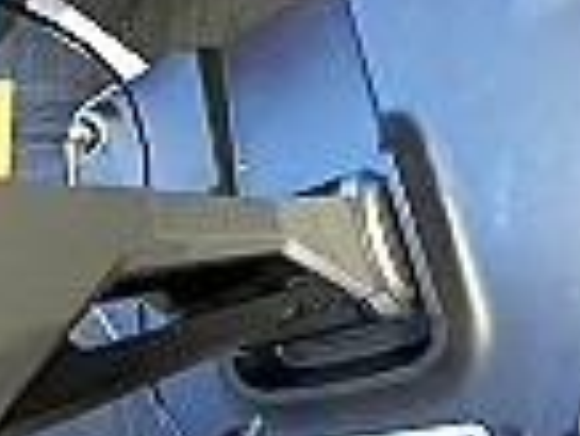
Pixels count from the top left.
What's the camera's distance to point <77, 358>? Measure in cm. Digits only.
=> 16.2
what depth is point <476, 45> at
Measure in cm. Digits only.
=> 41.1
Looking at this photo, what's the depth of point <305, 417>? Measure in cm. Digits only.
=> 44.1
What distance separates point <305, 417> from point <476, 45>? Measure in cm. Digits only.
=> 38.2
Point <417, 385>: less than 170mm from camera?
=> nope
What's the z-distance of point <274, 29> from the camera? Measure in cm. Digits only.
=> 58.4
